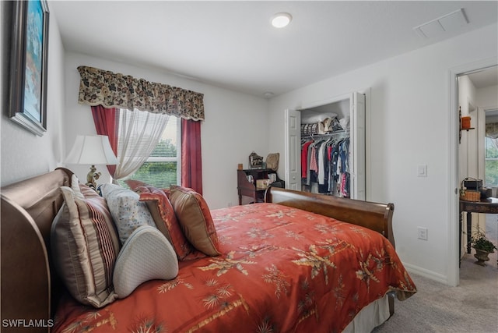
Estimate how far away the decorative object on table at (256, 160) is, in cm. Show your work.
Endpoints: (253, 151), (253, 167)
Actual size ≈ 30.2 cm
Size in pixels = 167 - 151 = 16 px
Focal length ≈ 220 px
Distance = focal length * actual size / size in pixels = 220 * 30.2 / 16 = 415.2 cm
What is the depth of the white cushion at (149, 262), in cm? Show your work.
Endpoints: (112, 283), (177, 257)
Actual size ≈ 27.4 cm
Size in pixels = sqrt((177 - 112)^2 + (283 - 257)^2) = 70 px
Distance = focal length * actual size / size in pixels = 220 * 27.4 / 70 = 86.1 cm
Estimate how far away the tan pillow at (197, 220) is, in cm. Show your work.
Endpoints: (181, 186), (212, 256)
Actual size ≈ 41.0 cm
Size in pixels = sqrt((212 - 181)^2 + (256 - 186)^2) = 77 px
Distance = focal length * actual size / size in pixels = 220 * 41.0 / 77 = 117.1 cm
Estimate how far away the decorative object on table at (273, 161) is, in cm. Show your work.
Endpoints: (274, 152), (274, 171)
Actual size ≈ 34.4 cm
Size in pixels = 171 - 152 = 19 px
Distance = focal length * actual size / size in pixels = 220 * 34.4 / 19 = 398.3 cm
